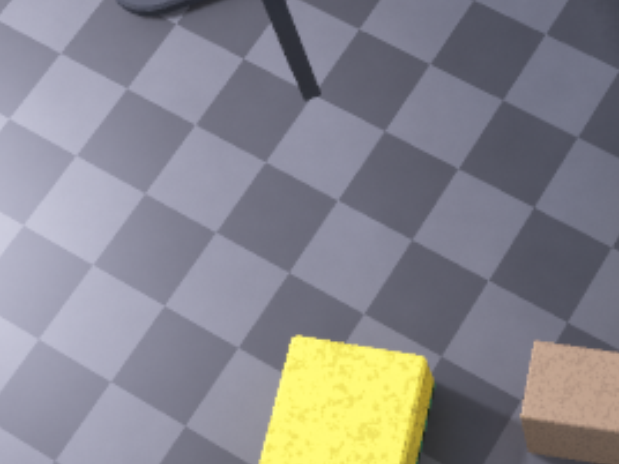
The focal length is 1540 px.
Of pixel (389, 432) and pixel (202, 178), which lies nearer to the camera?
Pixel (389, 432).
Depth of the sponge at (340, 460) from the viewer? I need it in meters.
0.719 metres.
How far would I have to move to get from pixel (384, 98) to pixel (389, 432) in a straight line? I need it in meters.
0.200 metres.
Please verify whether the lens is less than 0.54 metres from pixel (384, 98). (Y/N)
N.
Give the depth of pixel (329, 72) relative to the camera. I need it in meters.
0.845 metres.
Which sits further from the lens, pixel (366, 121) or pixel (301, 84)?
Pixel (366, 121).
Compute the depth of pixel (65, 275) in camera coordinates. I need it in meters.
0.827 metres.
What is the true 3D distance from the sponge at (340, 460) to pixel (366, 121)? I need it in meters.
0.199 metres.
